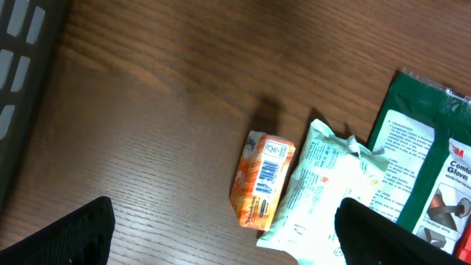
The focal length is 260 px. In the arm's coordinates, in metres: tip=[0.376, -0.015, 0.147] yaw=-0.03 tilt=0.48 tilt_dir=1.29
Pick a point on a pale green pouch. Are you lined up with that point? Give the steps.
Pale green pouch: pixel (338, 173)
Going straight down, the gripper lands at: (201, 155)
Offset right in the picture ≈ 0.121 m
Offset up in the picture ≈ -0.012 m
Picture right, in the arm's axes = (cos(yaw), sin(yaw)) = (cos(-0.03), sin(-0.03)) = (1.000, -0.030)
Picture up, in the arm's axes = (-sin(yaw), cos(yaw)) = (0.030, 1.000)
Move = offset right * picture right + offset up * picture up = 0.121 * (1.000, -0.030) + (-0.012) * (0.030, 1.000) = (0.121, -0.016) m
Target = tip + move = (0.376, -0.015) + (0.121, -0.016) = (0.497, -0.031) m
Length of the move = sqrt(0.121^2 + (-0.016)^2) = 0.122 m
Lined up (within 0.02 m)? 0.122 >= 0.02, so no
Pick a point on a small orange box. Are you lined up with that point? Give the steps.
Small orange box: pixel (268, 151)
Going straight down, the gripper lands at: (201, 155)
Offset right in the picture ≈ 0.050 m
Offset up in the picture ≈ 0.009 m
Picture right, in the arm's axes = (cos(yaw), sin(yaw)) = (cos(-0.03), sin(-0.03)) = (1.000, -0.030)
Picture up, in the arm's axes = (-sin(yaw), cos(yaw)) = (0.030, 1.000)
Move = offset right * picture right + offset up * picture up = 0.050 * (1.000, -0.030) + 0.009 * (0.030, 1.000) = (0.050, 0.007) m
Target = tip + move = (0.376, -0.015) + (0.050, 0.007) = (0.426, -0.008) m
Length of the move = sqrt(0.050^2 + 0.007^2) = 0.050 m
Lined up (within 0.02 m)? 0.050 >= 0.02, so no
